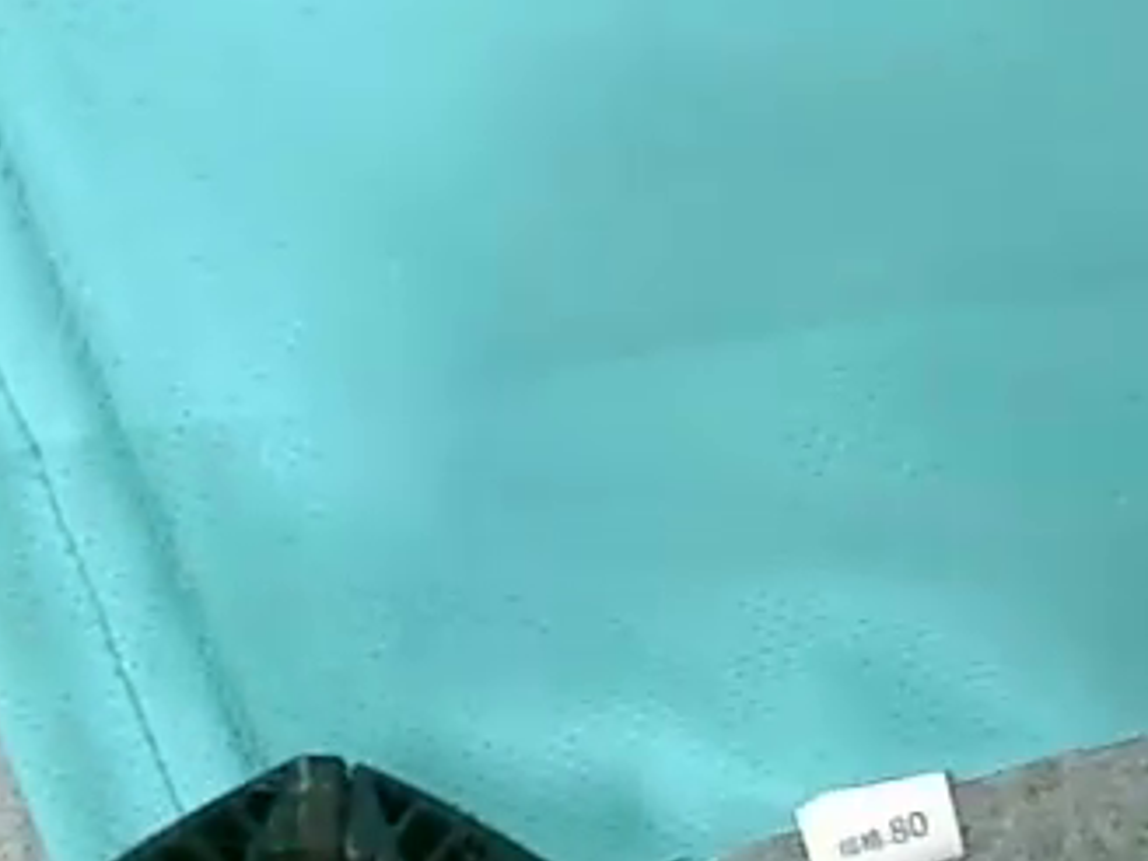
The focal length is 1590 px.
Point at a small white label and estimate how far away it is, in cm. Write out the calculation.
Location: (880, 838)
Opposite edges: (805, 851), (953, 809)
Span in the image = √((953 - 805)² + (851 - 809)²) = 154 px
Real span ≈ 1.5 cm
Depth = focal length · real span / span in the image = 1590 · 1.5 / 154 = 15.5 cm
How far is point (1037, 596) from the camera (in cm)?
14.7
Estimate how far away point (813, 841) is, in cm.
15.7
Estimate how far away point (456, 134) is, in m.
0.13
